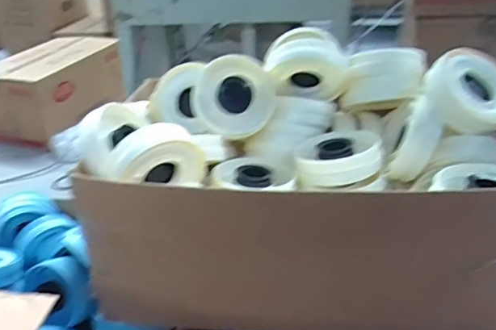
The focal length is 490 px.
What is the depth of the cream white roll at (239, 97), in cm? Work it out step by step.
Edges: (234, 54), (234, 140)
Physical size ≈ 14.6 cm
Size in pixels = 140 − 54 = 86 px
Distance = focal length × physical size ÷ size in pixels = 490 × 14.6 ÷ 86 = 83.2 cm
